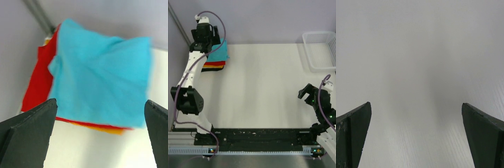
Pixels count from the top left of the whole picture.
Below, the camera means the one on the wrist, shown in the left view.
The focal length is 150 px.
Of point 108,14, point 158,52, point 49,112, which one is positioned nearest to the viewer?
point 49,112

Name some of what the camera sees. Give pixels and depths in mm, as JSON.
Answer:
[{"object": "turquoise tee", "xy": [98, 84], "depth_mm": 336}]

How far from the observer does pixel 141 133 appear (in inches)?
15.38

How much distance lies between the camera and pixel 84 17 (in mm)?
445

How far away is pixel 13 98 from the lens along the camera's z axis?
48.5cm

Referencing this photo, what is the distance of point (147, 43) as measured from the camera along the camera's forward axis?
32.3 centimetres

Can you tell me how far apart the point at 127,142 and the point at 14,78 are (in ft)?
1.235

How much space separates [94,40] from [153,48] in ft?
0.706

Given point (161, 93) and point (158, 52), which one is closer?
point (161, 93)

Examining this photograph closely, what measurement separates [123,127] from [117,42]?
194mm

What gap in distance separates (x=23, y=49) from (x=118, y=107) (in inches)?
13.60

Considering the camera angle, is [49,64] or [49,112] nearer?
[49,112]

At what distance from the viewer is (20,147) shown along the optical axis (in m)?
0.089

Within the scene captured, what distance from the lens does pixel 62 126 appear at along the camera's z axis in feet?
1.421

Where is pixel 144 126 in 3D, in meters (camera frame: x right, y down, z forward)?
(0.122, 0.086, 0.295)

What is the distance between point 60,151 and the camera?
1.363 feet

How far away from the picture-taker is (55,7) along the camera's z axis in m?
0.450

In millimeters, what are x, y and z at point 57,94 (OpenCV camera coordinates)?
(-59, 24, 348)
